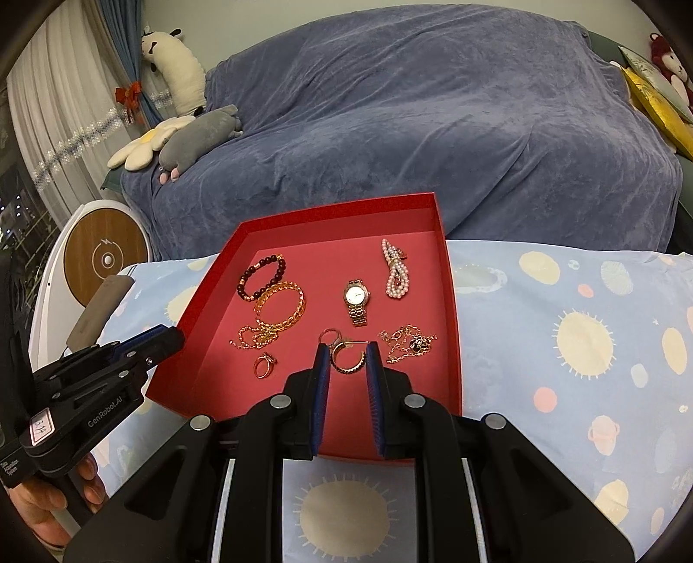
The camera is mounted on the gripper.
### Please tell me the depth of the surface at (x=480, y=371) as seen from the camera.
about 6.7 inches

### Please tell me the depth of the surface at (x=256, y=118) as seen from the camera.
about 41.5 inches

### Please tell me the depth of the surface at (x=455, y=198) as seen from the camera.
about 23.5 inches

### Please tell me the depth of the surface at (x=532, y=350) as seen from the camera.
about 6.5 inches

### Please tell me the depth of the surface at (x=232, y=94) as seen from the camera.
about 42.2 inches

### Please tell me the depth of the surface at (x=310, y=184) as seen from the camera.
about 27.5 inches

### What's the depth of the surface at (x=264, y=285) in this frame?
about 11.7 inches

